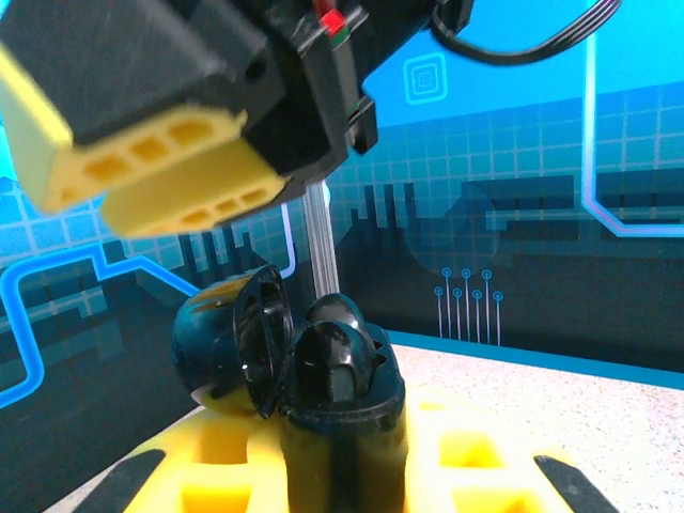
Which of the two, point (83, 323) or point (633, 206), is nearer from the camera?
point (83, 323)

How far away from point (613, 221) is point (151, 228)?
2.161 ft

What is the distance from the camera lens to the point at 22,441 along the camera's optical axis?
0.475 metres

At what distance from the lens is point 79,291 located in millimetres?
524

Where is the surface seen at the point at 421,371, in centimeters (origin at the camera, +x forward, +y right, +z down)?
(69.3, 13.3, 19.2)

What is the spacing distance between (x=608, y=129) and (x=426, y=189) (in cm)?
28.8

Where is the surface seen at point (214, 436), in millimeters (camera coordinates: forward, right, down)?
(71, -22, 31)

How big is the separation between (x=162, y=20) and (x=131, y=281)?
56.3 centimetres

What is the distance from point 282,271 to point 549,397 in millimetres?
510

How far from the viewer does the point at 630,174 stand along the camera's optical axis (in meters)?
0.581

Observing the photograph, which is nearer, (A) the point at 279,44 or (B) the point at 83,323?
(A) the point at 279,44

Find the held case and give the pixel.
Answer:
(160, 176)

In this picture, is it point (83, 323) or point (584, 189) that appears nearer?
point (83, 323)

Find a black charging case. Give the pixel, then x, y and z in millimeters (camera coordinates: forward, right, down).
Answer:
[342, 374], at (68, 0, 19)

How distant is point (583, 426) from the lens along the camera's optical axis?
1.685ft

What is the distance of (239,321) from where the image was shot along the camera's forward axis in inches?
2.83

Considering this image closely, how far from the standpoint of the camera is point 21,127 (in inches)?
3.59

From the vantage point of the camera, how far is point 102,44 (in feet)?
0.284

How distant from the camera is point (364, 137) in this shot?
157 millimetres
